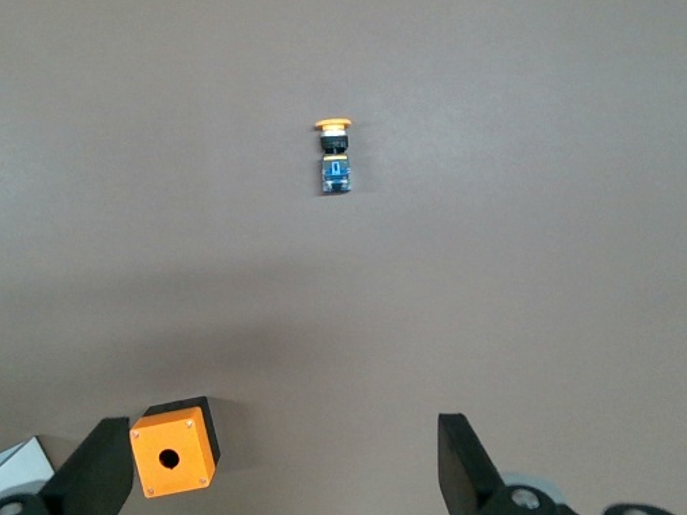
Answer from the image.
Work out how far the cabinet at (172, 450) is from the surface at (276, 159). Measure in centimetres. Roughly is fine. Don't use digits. Thirty-four centimetres
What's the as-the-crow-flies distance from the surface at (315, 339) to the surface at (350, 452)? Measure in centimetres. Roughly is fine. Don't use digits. Fourteen centimetres
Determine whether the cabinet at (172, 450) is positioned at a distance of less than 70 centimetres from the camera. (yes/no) Yes
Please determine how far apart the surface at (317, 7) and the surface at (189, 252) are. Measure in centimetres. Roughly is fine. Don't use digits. Thirty-one centimetres
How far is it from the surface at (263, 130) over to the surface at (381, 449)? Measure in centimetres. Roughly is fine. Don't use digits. Thirty-nine centimetres
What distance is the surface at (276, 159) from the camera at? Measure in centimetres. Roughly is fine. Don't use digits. Fifty-eight centimetres
